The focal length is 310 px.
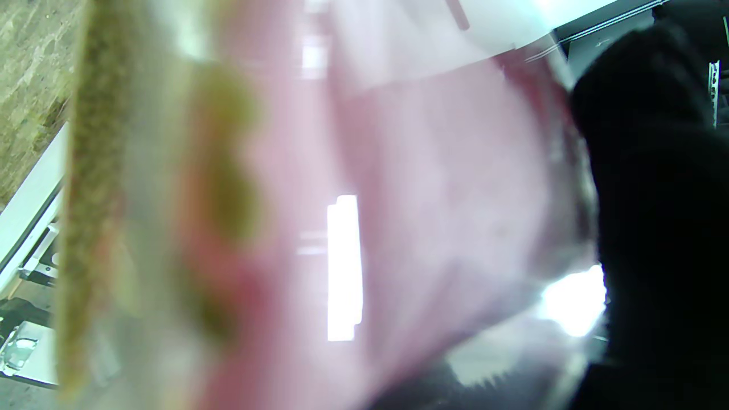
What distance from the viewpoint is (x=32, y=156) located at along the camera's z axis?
0.379m

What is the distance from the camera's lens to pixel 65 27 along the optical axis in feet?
0.970

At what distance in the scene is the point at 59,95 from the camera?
1.168ft

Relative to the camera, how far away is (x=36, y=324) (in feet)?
1.509

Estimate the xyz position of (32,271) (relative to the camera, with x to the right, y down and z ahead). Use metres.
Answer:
(-0.488, 0.103, 0.463)

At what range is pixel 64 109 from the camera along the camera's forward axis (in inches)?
15.26

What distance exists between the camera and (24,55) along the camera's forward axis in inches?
10.35

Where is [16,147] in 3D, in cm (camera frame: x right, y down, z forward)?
(-36.8, -6.1, 33.1)

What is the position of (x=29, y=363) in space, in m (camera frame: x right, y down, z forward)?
(-0.486, 0.240, 0.454)

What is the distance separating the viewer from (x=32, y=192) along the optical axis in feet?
1.525

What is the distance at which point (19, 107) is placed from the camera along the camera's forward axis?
297 mm

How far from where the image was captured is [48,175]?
0.476 meters
